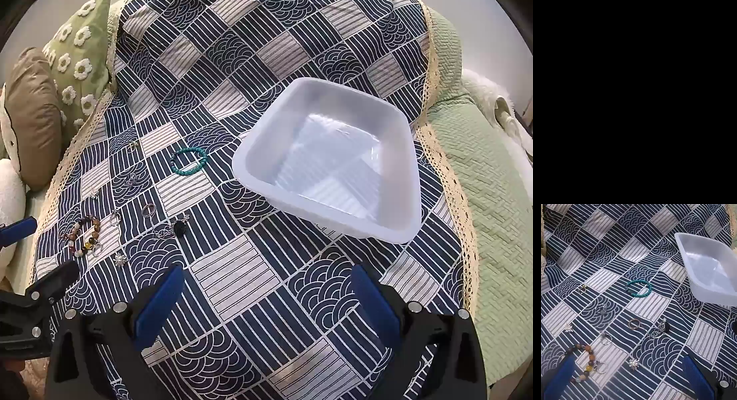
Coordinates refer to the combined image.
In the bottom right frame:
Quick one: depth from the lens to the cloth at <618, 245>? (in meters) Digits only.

0.40

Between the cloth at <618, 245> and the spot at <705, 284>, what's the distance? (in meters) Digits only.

0.28

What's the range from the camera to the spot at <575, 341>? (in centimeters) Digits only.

23

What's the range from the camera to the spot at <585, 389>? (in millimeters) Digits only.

174

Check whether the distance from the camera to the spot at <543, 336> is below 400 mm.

Yes

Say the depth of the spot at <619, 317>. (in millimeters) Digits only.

268

